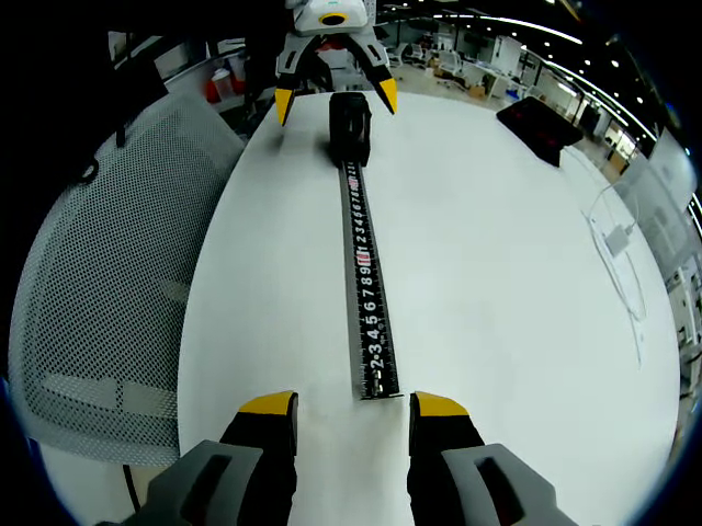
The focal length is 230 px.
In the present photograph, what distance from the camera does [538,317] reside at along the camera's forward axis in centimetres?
15.9

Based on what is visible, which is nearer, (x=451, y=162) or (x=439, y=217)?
(x=439, y=217)

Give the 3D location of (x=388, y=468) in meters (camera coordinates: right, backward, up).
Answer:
(0.023, -0.112, -0.123)

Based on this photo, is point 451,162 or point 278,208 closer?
point 278,208

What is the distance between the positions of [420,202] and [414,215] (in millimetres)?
21

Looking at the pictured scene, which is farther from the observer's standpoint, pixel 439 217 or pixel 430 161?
pixel 430 161

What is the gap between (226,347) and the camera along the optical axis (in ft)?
0.49

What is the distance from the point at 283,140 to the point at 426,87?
327.6 cm

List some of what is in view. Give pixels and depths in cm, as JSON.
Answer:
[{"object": "blade", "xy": [361, 264], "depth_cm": 17.8}, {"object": "case", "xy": [351, 123], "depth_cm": 22.6}]

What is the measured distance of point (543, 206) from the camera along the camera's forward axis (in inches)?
8.96

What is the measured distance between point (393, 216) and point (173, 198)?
243mm

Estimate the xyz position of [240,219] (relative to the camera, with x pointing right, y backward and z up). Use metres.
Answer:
(-0.112, -0.207, 0.059)

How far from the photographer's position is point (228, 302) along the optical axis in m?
0.17

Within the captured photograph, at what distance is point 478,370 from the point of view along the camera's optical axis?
0.14m

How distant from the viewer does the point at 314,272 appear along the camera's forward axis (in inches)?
7.04

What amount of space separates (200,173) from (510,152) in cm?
48.0

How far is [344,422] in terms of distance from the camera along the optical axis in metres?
0.13

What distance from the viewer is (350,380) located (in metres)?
0.14
